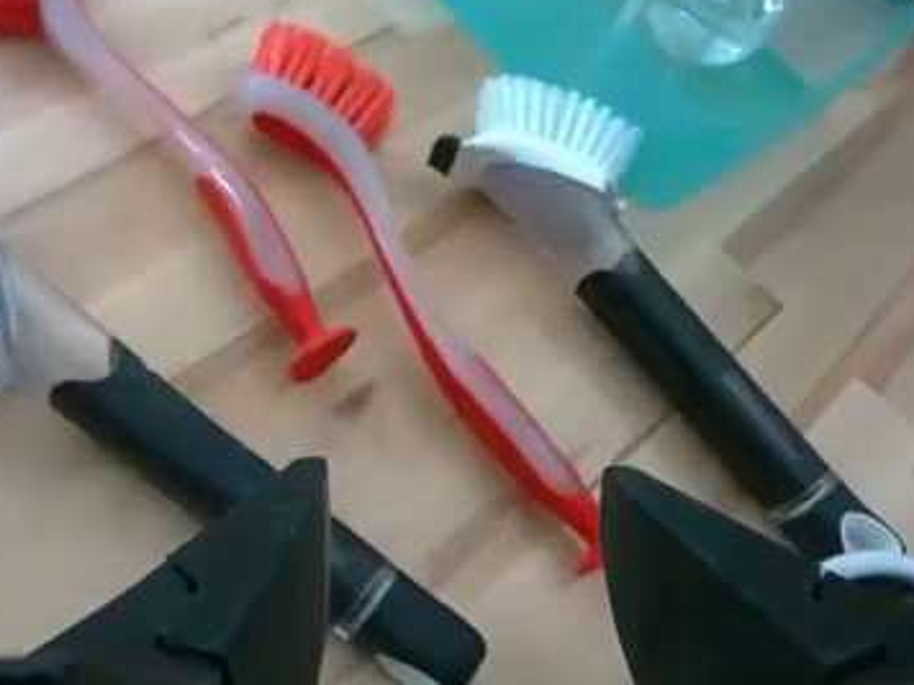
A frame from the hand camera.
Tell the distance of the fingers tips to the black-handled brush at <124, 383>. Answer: 207 millimetres
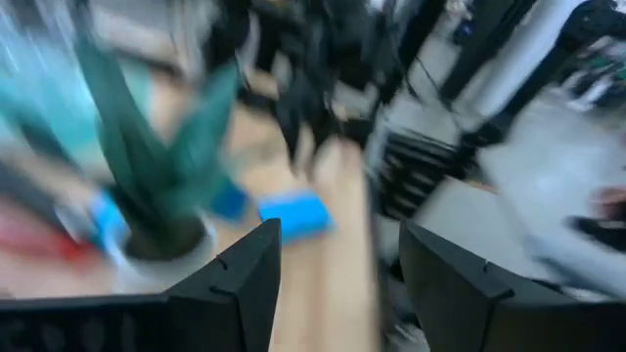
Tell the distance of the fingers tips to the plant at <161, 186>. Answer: 205 millimetres
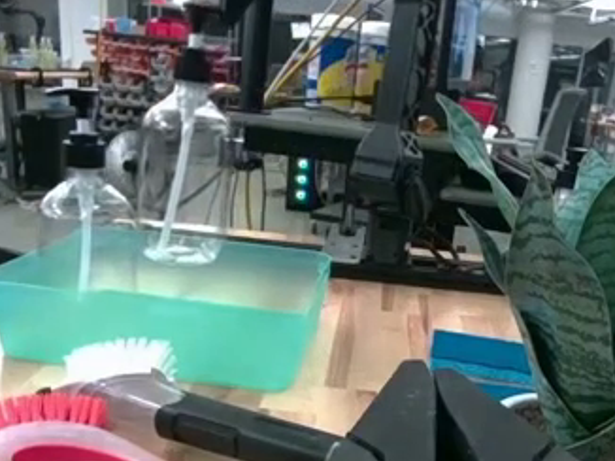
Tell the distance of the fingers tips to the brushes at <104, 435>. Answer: 310 millimetres
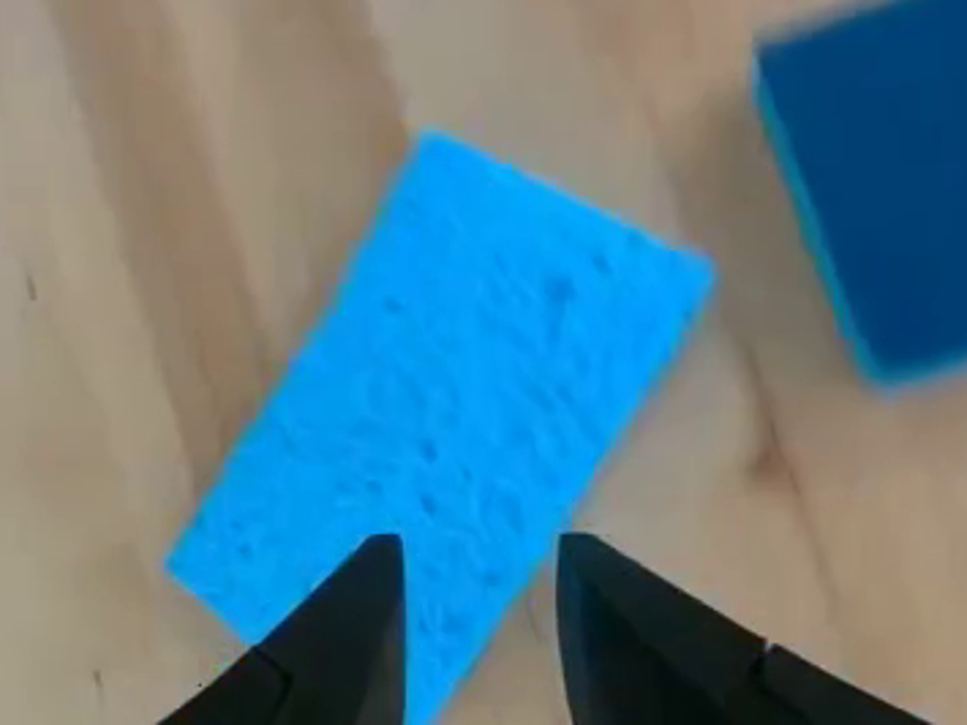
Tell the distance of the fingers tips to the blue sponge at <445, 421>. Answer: 65 millimetres
